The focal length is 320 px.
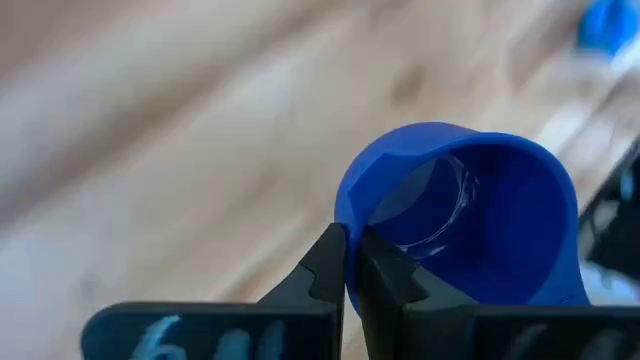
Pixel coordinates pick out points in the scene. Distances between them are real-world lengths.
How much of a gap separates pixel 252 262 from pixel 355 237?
0.113 meters

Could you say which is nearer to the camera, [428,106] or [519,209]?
[519,209]

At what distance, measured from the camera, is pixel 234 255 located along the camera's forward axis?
184mm

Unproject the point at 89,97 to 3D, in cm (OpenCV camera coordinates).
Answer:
(-10.2, -3.8, 14.1)

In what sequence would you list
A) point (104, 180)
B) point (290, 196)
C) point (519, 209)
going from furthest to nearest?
point (290, 196) → point (104, 180) → point (519, 209)

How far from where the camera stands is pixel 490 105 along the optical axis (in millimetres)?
271

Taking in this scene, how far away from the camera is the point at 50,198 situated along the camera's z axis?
0.140 meters

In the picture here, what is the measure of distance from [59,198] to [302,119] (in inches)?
4.87

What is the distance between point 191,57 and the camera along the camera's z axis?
15.8cm

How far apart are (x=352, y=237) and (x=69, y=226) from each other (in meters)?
0.133

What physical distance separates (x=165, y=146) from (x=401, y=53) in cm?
16.0

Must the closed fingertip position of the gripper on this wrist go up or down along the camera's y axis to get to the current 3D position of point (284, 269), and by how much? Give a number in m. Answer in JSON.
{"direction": "down", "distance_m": 0.034}

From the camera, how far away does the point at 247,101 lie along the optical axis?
0.174 metres

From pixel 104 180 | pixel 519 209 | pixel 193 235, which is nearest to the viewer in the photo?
pixel 519 209

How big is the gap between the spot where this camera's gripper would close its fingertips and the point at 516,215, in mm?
64

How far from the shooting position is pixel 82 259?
0.149 meters

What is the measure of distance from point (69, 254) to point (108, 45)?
0.096 metres

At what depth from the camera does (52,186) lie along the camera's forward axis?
139 mm

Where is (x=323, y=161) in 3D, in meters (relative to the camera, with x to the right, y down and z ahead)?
(0.001, -0.013, 0.202)

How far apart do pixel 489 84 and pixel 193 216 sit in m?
0.248

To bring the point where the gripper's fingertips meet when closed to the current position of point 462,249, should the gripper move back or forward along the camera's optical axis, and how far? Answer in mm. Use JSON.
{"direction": "forward", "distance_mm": 26}

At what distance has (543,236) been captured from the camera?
0.365 feet

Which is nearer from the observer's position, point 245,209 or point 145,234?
point 145,234

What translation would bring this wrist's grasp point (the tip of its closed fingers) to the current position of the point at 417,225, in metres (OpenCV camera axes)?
(0.031, -0.001, 0.030)

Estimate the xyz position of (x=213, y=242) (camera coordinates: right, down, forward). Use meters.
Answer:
(-0.059, 0.032, 0.177)

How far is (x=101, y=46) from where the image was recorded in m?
0.140

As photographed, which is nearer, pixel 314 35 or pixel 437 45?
pixel 314 35
